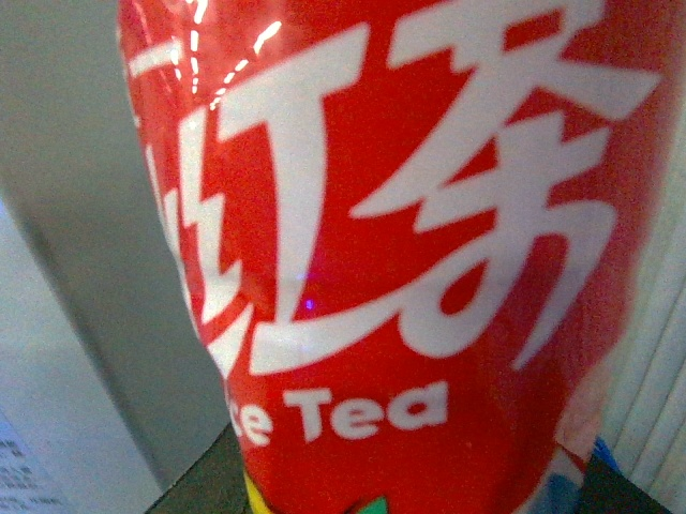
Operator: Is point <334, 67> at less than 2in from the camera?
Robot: no
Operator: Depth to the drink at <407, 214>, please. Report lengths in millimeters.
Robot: I'd estimate 66mm.
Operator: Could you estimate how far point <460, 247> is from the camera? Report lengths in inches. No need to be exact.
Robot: Point <460, 247> sits about 3in away.
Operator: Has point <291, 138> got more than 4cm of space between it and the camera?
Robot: yes
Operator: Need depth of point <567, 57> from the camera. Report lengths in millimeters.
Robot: Looks like 65mm.
